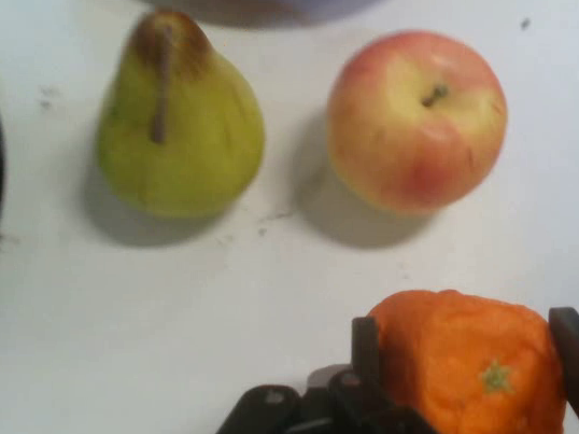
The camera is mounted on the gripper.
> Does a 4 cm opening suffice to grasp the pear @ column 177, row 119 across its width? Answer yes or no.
No
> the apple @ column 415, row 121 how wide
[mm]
77 mm
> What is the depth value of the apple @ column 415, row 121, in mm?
263 mm
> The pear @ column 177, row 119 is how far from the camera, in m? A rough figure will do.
0.25 m
